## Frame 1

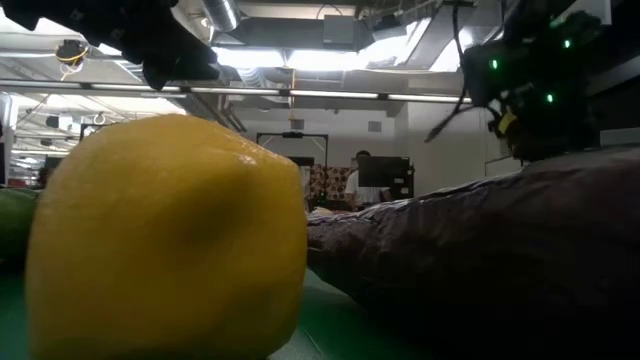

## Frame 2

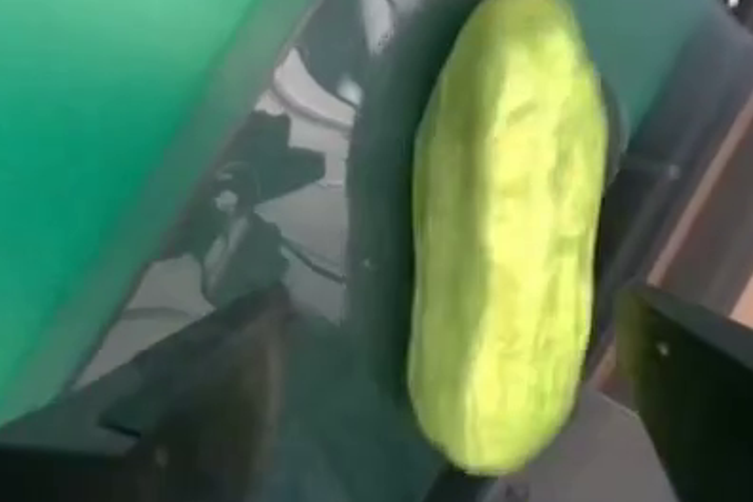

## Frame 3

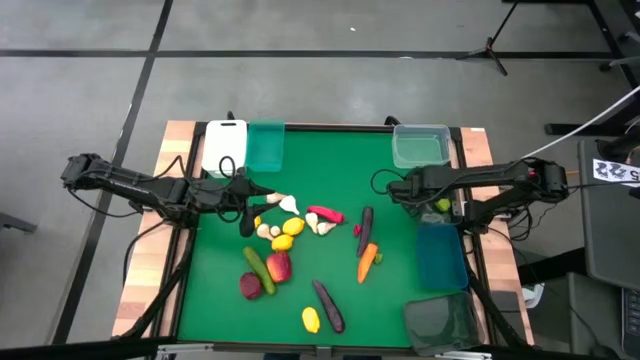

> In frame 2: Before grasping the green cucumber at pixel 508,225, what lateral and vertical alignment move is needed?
Right: 1.4 cm, up: 0.3 cm.
